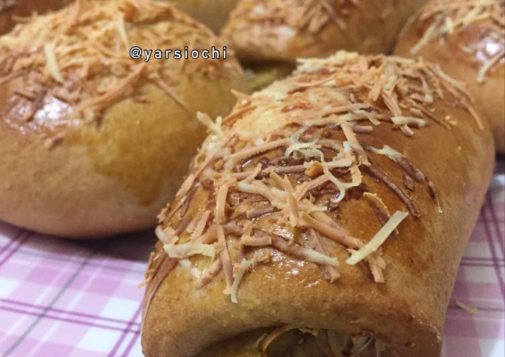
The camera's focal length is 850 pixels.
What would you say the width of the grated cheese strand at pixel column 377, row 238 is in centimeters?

Approx. 0.2 centimetres

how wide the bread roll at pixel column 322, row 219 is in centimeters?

Approx. 6.7 centimetres

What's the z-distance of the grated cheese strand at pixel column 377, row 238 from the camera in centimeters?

Approx. 17.2 centimetres

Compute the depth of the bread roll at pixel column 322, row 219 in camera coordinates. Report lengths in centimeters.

Approx. 17.2 centimetres

